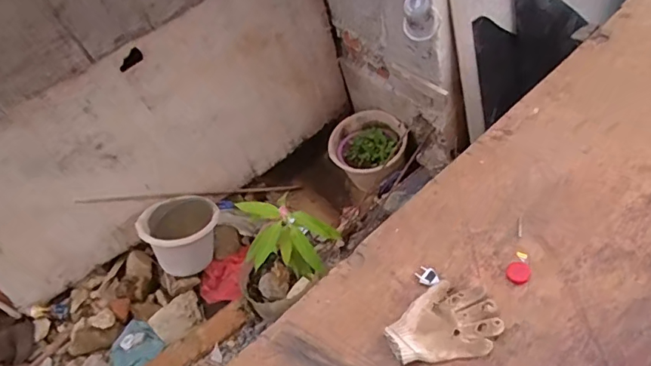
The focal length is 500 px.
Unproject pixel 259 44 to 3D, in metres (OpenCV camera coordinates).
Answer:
(-0.204, -0.426, 1.548)

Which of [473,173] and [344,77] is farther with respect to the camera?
[344,77]

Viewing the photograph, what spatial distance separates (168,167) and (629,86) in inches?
51.24

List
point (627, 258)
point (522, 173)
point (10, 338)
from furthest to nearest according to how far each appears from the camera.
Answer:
point (10, 338) → point (522, 173) → point (627, 258)

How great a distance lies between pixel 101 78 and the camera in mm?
1369

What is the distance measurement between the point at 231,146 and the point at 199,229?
299 millimetres

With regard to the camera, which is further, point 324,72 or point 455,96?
point 324,72

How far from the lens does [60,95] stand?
4.401 feet

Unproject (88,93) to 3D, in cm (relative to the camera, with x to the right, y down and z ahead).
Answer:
(-65.2, -24.5, 137.8)

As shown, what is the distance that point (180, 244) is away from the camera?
63.48 inches

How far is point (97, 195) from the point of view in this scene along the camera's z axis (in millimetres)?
1570

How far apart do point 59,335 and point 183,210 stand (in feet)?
1.856

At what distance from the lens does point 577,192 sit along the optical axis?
3.085 feet

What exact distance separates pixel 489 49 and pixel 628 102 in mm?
444

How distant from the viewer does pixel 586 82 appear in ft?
3.378

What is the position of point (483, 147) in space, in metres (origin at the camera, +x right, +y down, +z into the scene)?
(0.329, -0.074, 1.044)

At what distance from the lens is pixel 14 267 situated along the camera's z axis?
1529mm

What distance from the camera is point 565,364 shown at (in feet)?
2.545

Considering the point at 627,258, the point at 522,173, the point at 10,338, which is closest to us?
the point at 627,258

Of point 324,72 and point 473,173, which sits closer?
point 473,173

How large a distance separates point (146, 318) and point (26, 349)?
1.243ft

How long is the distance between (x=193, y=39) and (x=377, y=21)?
52.9 centimetres

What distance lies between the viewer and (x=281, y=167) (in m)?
1.855
